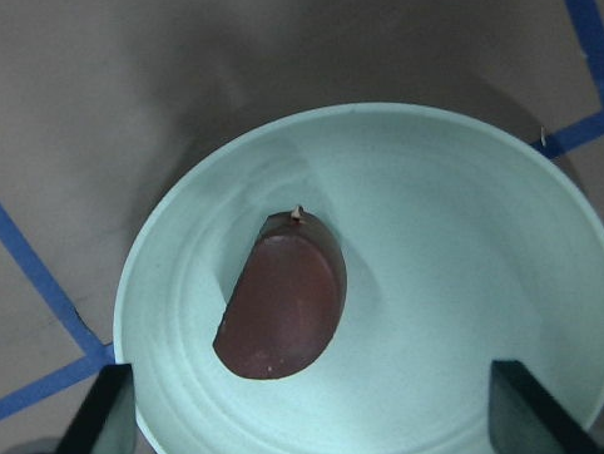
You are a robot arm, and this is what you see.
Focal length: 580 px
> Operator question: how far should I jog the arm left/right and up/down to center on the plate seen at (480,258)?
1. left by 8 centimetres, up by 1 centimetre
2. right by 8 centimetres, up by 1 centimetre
2
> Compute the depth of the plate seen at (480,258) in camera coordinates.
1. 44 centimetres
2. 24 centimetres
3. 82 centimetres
2
